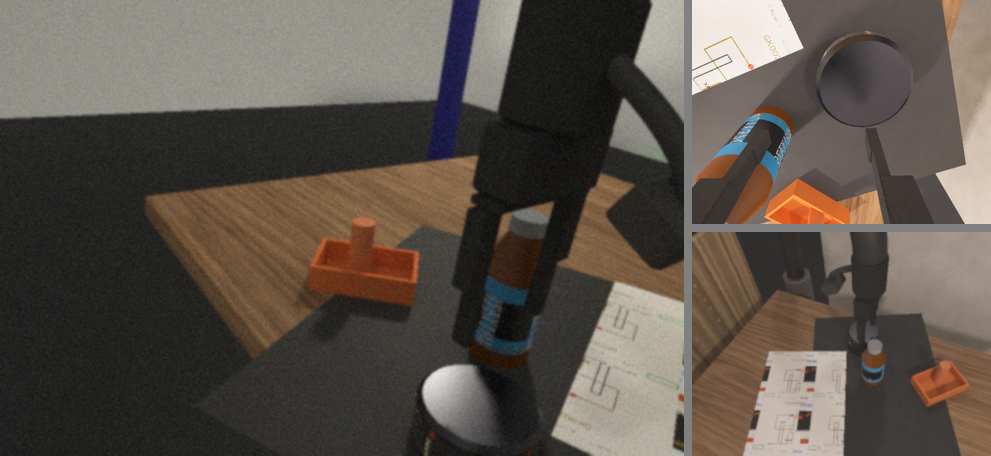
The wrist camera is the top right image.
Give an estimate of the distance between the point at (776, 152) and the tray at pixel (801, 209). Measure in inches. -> 7.0
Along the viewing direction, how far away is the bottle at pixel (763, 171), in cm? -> 13.6
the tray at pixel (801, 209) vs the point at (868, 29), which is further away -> tray at pixel (801, 209)
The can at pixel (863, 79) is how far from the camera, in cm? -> 15.0
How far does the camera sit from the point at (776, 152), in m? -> 0.159
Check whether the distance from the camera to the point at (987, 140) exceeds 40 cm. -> Yep.
